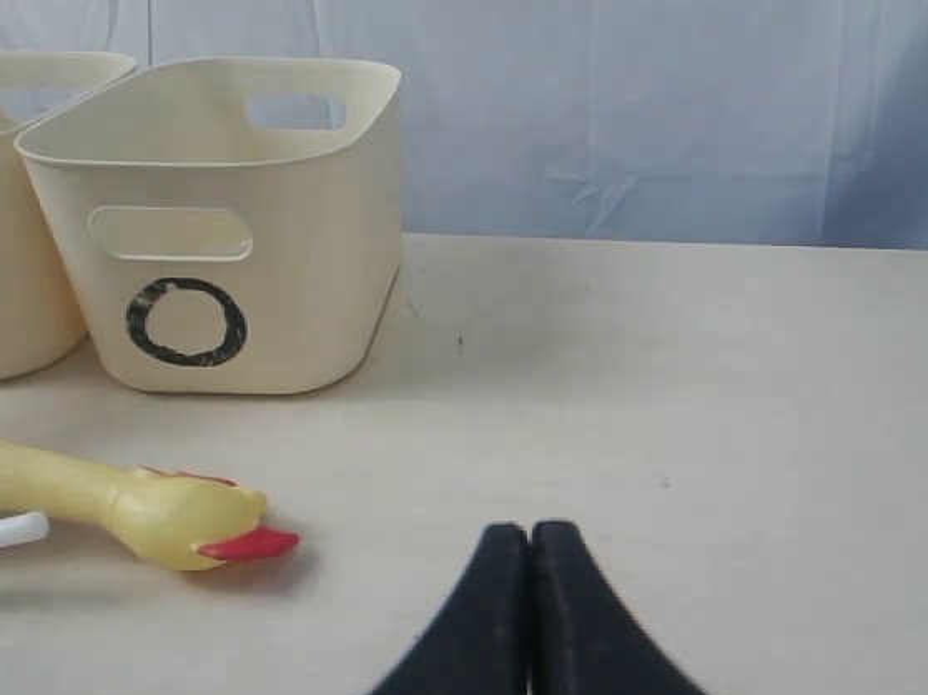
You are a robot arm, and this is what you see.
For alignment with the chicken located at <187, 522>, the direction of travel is left.
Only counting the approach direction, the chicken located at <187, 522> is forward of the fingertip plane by 203 millimeters.
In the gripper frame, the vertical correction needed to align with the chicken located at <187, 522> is 113 millimeters down.
